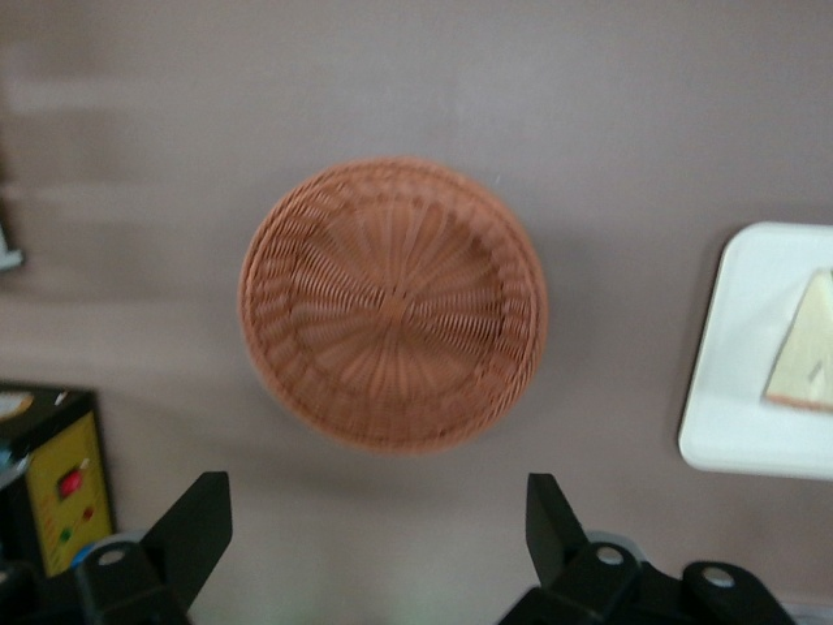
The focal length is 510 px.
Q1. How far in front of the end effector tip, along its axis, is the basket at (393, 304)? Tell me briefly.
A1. The remaining forward travel before the fingers are even with the basket at (393, 304) is 14.3in.

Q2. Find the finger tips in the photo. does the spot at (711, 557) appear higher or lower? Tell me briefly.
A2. The spot at (711, 557) is lower in the photo.

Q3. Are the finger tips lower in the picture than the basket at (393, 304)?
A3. Yes.

